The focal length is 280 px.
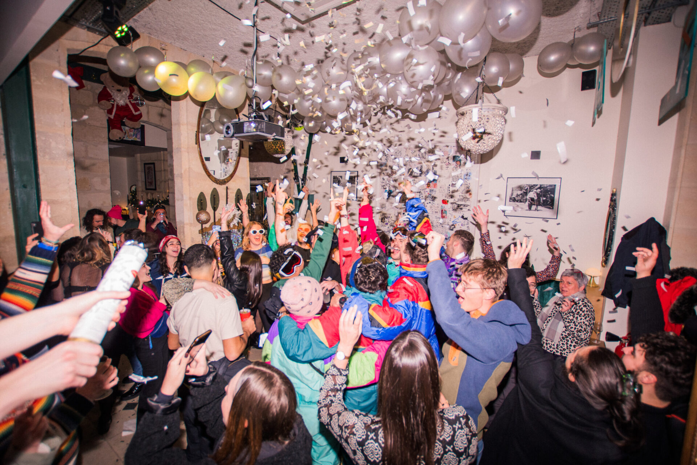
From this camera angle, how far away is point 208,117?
422 centimetres

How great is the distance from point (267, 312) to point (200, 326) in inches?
18.1

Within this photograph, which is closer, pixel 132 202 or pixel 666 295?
pixel 666 295

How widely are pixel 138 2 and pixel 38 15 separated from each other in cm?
155

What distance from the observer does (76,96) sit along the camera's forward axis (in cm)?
518

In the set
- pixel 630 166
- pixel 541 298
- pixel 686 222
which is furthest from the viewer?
pixel 541 298

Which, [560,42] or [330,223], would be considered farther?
[560,42]

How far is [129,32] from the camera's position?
3.29 meters

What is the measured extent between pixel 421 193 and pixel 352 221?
1.43m

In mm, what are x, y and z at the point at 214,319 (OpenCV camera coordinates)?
(-792, 510, 1675)

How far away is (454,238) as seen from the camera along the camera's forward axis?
8.43ft

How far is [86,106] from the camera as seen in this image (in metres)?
5.37

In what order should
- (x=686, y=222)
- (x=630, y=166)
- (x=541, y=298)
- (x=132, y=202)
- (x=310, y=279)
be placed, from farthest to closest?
(x=132, y=202) → (x=541, y=298) → (x=630, y=166) → (x=686, y=222) → (x=310, y=279)

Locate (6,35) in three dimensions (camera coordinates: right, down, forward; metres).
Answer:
(-2.20, -1.27, 1.83)

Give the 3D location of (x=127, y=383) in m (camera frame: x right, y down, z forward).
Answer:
(-2.08, 1.43, 2.69)

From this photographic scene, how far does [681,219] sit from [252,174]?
23.8ft

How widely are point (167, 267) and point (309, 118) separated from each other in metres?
3.28

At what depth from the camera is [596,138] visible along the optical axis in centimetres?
350

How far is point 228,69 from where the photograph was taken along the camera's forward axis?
4.46 meters

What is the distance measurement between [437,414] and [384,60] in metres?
2.96

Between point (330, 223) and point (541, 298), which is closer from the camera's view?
point (330, 223)

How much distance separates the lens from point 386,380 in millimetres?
999

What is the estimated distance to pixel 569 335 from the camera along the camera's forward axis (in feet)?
6.57
